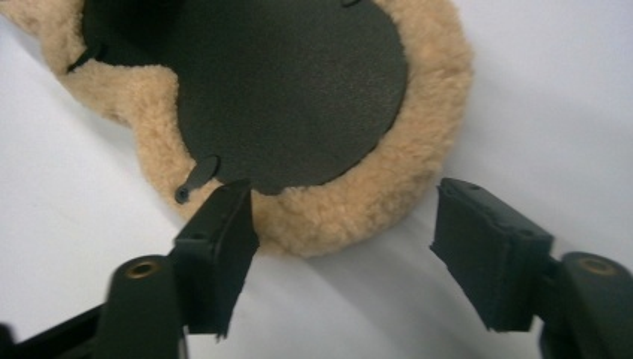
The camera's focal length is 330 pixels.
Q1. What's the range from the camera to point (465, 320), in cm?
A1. 11.5 cm

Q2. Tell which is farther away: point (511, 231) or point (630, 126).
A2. Point (630, 126)

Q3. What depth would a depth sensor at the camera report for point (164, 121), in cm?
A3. 12.6 cm

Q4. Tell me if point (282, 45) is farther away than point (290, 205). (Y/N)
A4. Y

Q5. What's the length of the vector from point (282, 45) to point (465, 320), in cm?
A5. 12.4 cm

